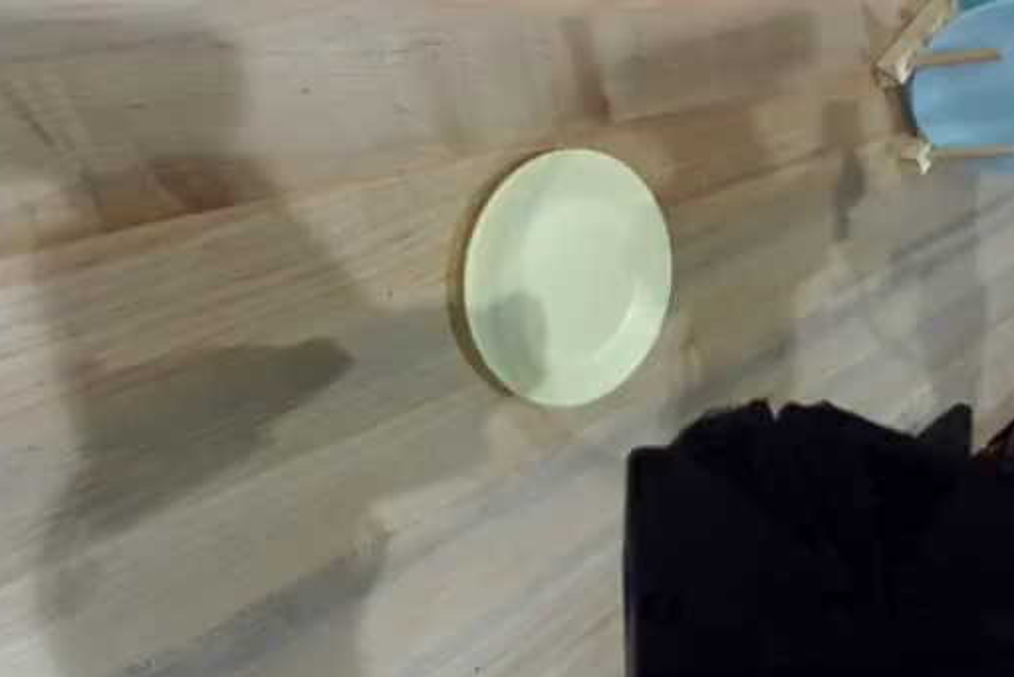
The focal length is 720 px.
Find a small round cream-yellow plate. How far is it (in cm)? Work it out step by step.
Position in the image: (568, 251)
Edge pixels: (567, 151), (567, 406)
Apparent size = 406 - 151 = 255 px
Physical size: about 11.5 cm
Distance from the camera = focal length * physical size / apparent size = 720 * 11.5 / 255 = 32.5 cm
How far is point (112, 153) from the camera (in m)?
0.21
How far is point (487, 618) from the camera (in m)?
0.34
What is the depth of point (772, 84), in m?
0.40
